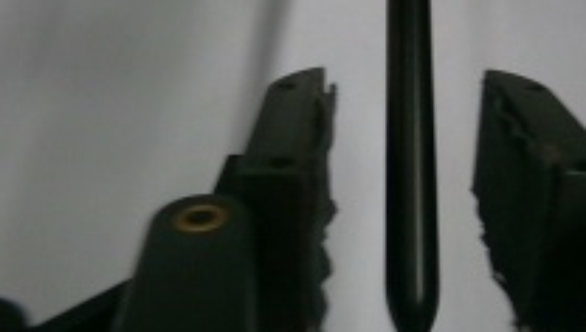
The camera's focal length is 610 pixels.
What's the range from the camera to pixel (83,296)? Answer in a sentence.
As far as I can tell, pixel (83,296) is 16.2 cm from the camera.

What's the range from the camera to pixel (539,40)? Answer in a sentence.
As far as I can tell, pixel (539,40) is 18.7 cm from the camera.

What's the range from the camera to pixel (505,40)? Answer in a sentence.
As far as I can tell, pixel (505,40) is 18.7 cm from the camera.

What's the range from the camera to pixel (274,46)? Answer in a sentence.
As far as I can tell, pixel (274,46) is 18.3 cm from the camera.

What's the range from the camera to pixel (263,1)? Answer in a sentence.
As far as I can tell, pixel (263,1) is 18.7 cm from the camera.

